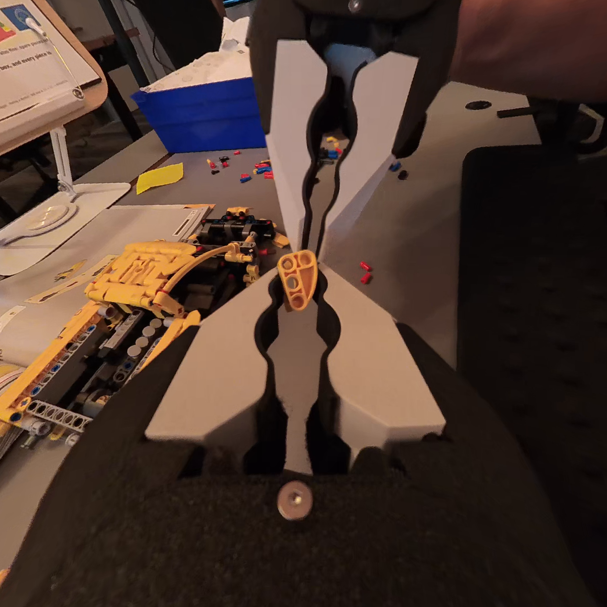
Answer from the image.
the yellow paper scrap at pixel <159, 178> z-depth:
489 mm
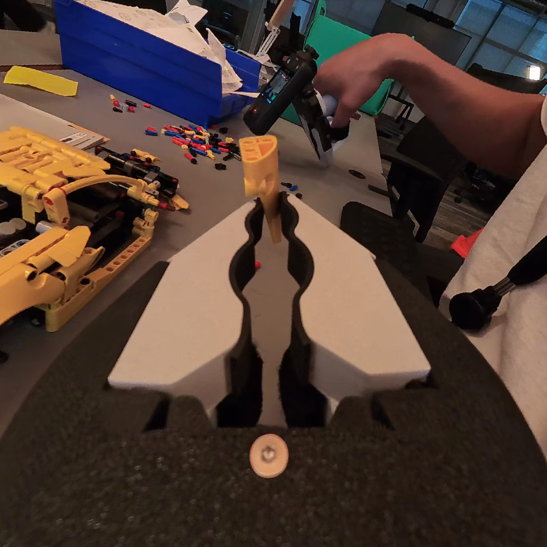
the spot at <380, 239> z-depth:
374 mm
